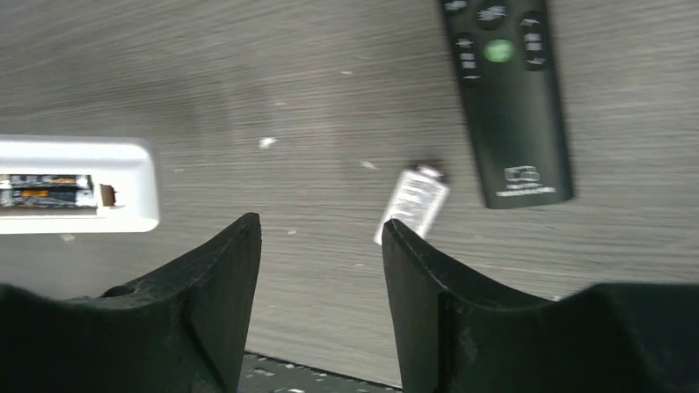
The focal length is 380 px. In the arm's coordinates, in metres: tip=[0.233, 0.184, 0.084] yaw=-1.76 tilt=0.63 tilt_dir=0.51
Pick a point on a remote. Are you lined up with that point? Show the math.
Remote: at (492, 1)
Going straight down, the gripper lands at: (378, 165)
Gap right in the image ≈ 0.046 m
Gap up in the image ≈ 0.081 m
Image right, in the arm's axes = (cos(yaw), sin(yaw)) = (cos(-1.76), sin(-1.76)) = (-0.188, -0.982)
Image up, in the arm's axes = (-sin(yaw), cos(yaw)) = (0.982, -0.188)
Move = gap right × image right + gap up × image up = 0.046 × (-0.188, -0.982) + 0.081 × (0.982, -0.188) = (0.071, -0.060) m
Goal = tip + move = (0.233, 0.184) + (0.071, -0.060) = (0.304, 0.124) m
Length of the move = √(0.071² + (-0.060)²) = 0.093 m
Lined up (within 0.02 m)? 0.093 ≥ 0.02, so no
